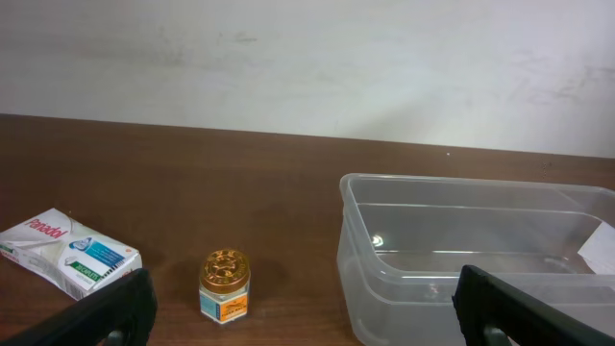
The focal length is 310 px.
> A stop to keep the gold lid from being dragged toward the gripper should go on which side of the gold lid, right or left, in the camera's view? Answer in JSON.
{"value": "right"}
> Which edge of the image, left or right, is the gold lid closer to than the gripper is? Answer in JSON.
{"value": "left"}
